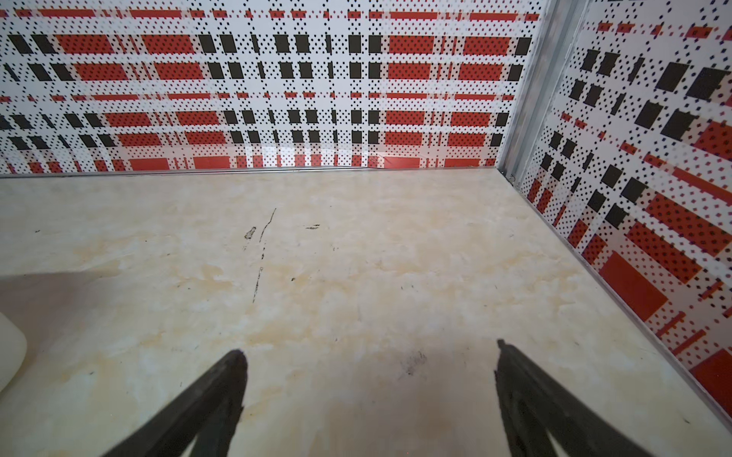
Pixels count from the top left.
What's the range from the camera to pixel (331, 409) in m? Tell me briefly.
Answer:
Somewhere near 0.181 meters.
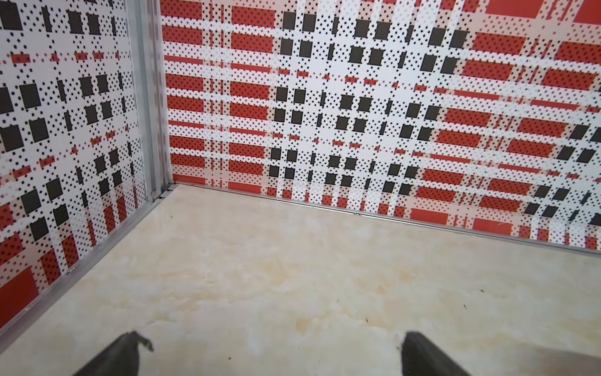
What's the range from the camera to pixel (398, 158) in m? Tell me briefly.
Answer:
Somewhere near 0.517 meters.
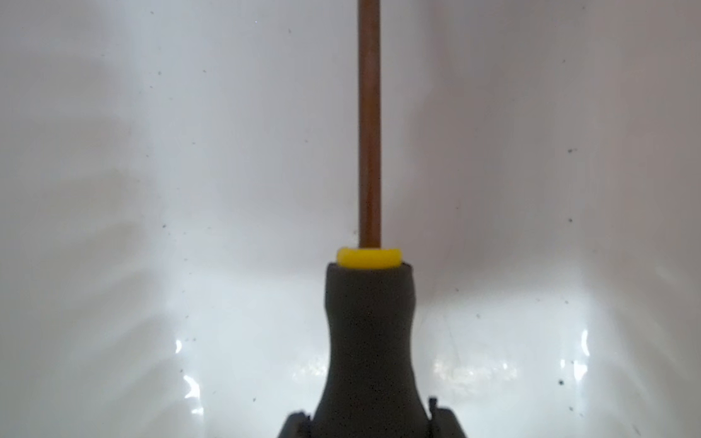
What's the range from the camera to the screwdriver at (367, 334) in m? Tell me briefly.
Answer:
Somewhere near 0.083 meters.
